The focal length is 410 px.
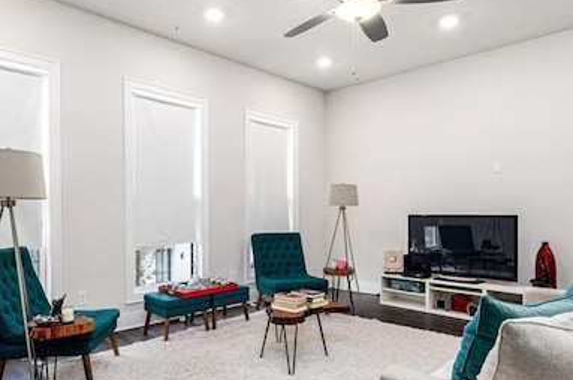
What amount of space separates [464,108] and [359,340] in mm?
3300

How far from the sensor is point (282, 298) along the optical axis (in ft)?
10.6

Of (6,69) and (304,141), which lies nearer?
(6,69)

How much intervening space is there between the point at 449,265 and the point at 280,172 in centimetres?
250

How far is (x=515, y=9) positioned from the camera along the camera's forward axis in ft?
13.9

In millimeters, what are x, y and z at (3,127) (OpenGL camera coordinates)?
(-2394, 522, -3199)

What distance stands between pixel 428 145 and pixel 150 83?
12.0 feet

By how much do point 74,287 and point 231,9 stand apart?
300 centimetres

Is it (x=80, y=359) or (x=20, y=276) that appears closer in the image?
(x=20, y=276)

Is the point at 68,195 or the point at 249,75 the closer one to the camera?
the point at 68,195

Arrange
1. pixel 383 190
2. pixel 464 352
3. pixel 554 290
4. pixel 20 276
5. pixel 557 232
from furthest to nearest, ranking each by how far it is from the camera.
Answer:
1. pixel 383 190
2. pixel 557 232
3. pixel 554 290
4. pixel 20 276
5. pixel 464 352

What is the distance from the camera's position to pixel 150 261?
4359 millimetres

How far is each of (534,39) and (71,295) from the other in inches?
219

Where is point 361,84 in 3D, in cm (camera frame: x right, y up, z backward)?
(108, 157, -643)

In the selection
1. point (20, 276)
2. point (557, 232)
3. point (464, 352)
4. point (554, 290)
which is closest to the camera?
point (464, 352)

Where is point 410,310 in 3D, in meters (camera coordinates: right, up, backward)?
(1.47, -1.48, -5.07)

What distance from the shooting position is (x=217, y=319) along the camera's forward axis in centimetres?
434

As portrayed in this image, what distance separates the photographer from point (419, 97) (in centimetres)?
583

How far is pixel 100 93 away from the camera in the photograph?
385 cm

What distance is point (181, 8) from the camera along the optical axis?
3.85 meters

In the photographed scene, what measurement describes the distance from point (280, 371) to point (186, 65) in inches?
136

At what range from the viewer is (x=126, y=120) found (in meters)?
4.03

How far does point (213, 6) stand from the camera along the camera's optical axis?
3.86 m
